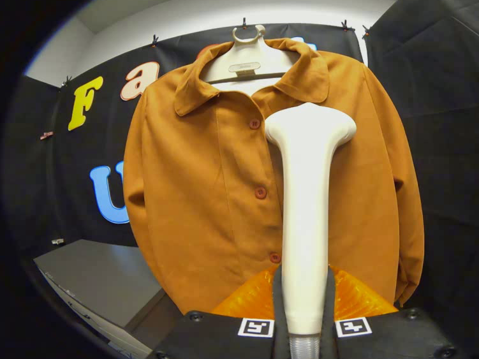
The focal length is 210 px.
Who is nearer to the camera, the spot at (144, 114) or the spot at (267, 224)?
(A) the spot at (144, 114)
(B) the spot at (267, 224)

(B)

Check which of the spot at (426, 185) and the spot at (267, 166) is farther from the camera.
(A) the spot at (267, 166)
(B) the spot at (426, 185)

(B)

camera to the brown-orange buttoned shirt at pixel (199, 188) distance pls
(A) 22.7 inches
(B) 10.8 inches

(B)

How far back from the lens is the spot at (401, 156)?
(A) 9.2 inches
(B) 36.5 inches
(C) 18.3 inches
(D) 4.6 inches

(A)

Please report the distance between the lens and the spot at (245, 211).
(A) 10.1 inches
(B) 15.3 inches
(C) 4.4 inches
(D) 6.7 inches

(A)

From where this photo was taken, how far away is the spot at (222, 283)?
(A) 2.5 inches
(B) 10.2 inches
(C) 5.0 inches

(B)

